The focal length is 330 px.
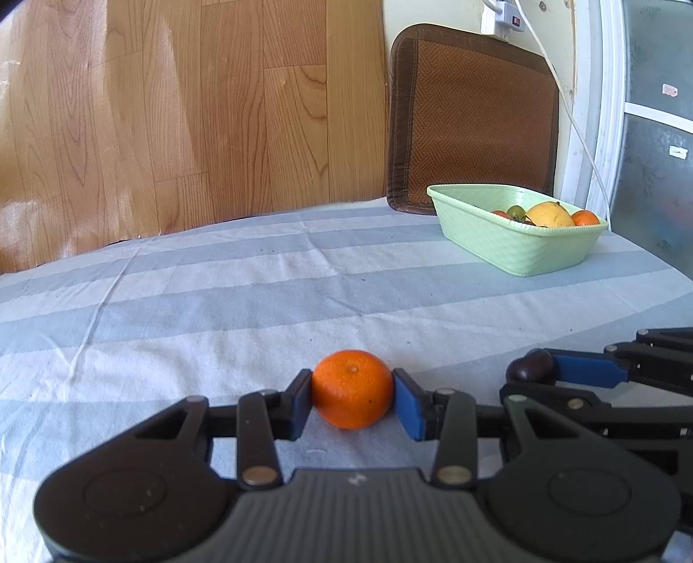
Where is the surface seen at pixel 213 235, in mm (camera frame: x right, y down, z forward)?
(-173, -61, 404)

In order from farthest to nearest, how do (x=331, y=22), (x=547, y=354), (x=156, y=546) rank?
(x=331, y=22) → (x=547, y=354) → (x=156, y=546)

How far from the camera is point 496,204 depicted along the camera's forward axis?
40.7cm

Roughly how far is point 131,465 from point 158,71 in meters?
0.500

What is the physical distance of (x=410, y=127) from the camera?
0.466 meters

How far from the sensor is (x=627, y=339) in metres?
0.189

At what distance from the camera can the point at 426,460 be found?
0.129 metres

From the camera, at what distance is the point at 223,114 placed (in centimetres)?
40.4

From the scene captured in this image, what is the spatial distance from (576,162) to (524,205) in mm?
342

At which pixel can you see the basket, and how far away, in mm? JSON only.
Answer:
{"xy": [517, 248], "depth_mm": 260}

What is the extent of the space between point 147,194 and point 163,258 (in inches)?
6.52

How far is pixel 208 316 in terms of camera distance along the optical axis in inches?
8.95

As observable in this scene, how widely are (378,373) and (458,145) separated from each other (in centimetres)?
48.1

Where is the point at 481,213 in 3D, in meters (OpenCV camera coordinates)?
(0.120, -0.062, 0.273)

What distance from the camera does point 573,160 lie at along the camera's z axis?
1.848 feet

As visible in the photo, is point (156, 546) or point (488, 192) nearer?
point (156, 546)

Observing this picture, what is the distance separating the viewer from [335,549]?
0.039 metres
